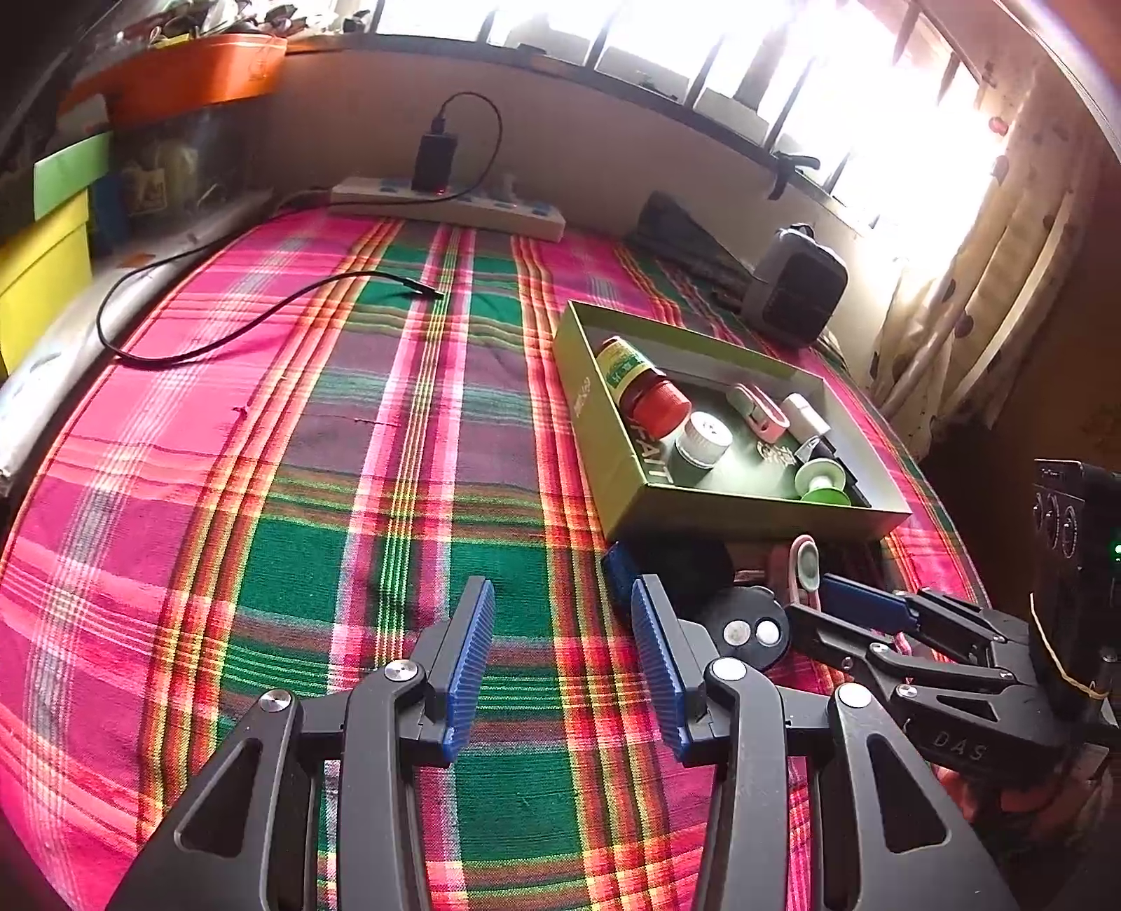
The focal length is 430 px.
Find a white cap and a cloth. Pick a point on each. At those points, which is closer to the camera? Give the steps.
White cap: pixel (702, 441), depth ≈ 21.8 cm
Cloth: pixel (231, 526), depth ≈ 12.7 cm
Depths: 12.7 < 21.8
Closer to the camera: cloth
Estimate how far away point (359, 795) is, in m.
0.045
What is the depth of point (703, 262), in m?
0.511
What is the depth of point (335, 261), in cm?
26.8
